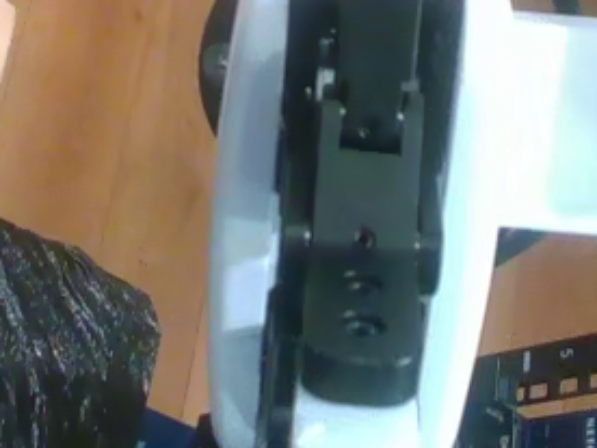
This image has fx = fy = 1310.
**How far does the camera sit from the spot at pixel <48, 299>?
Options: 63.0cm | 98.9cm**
63.0cm

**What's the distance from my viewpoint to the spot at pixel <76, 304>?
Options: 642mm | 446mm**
642mm

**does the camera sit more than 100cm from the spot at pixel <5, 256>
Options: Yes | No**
No

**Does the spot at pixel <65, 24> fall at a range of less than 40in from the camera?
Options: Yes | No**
No

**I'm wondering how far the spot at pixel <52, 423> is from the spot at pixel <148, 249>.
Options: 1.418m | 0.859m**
1.418m

